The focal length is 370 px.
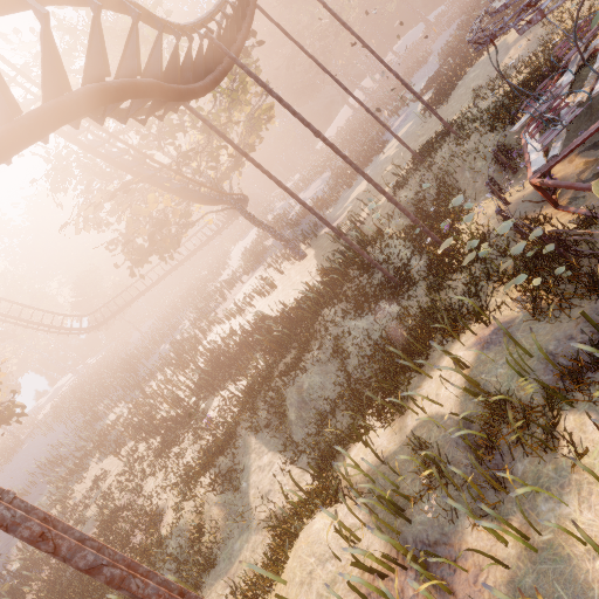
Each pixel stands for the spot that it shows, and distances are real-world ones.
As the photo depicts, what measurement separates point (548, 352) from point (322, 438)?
7.26 metres

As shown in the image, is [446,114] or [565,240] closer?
[565,240]

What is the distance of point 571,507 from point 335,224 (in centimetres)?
2339

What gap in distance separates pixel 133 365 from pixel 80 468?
13120 mm

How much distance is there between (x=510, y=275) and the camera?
8.76 meters

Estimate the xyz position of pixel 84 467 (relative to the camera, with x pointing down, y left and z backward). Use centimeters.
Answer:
(1093, 1401, -2506)

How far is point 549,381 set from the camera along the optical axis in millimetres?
6317

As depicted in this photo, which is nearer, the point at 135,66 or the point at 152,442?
the point at 135,66

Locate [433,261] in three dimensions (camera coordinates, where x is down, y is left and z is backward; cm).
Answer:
(-133, -466, -1294)

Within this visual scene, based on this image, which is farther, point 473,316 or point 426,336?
point 426,336

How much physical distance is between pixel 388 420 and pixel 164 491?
11384mm

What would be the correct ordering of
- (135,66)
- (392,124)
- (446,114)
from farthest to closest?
(392,124) > (446,114) > (135,66)

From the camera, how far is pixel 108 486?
67.3ft

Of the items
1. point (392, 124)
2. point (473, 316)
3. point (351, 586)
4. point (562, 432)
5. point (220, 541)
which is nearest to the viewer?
point (562, 432)

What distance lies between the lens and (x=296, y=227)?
114 ft

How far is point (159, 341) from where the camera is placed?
137 feet

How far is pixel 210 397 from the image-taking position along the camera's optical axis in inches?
800

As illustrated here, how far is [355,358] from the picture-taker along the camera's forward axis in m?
12.6

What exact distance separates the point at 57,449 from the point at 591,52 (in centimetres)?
4133

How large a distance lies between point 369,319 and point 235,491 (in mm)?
7050

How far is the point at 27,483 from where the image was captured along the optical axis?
3063 cm

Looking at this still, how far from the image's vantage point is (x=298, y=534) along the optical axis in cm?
900

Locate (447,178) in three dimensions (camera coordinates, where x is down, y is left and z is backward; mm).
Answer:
(-5101, -6231, -15488)
